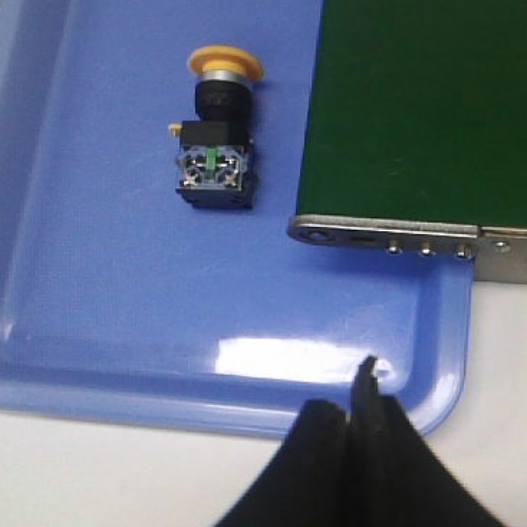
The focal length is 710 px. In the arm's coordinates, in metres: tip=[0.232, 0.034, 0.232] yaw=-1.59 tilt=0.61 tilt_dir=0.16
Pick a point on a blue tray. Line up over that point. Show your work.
Blue tray: at (86, 296)
Going straight down, the gripper lands at: (388, 473)
Offset right in the picture ≈ -0.155 m
Offset up in the picture ≈ 0.083 m
Picture right, in the arm's axes = (cos(yaw), sin(yaw)) = (cos(-1.59), sin(-1.59)) = (-0.019, -1.000)
Picture up, in the arm's axes = (-sin(yaw), cos(yaw)) = (1.000, -0.019)
Move = offset right × picture right + offset up × picture up = -0.155 × (-0.019, -1.000) + 0.083 × (1.000, -0.019) = (0.086, 0.153) m
New position = tip + move = (0.232, 0.034) + (0.086, 0.153) = (0.318, 0.187) m
Length of the move = √(0.086² + 0.153²) = 0.176 m
Already lined up (within 0.02 m)? 0.176 ≥ 0.02, so no
